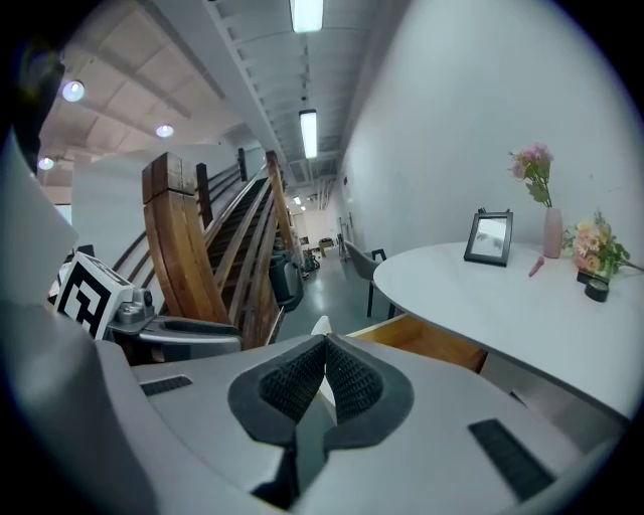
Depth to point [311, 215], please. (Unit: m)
4.61 m
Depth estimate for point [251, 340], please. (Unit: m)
1.02 m
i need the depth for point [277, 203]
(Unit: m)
2.49 m
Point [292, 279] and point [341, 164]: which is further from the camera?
Point [341, 164]
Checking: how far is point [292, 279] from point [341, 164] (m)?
2.73 m
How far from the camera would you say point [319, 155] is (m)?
2.92 m
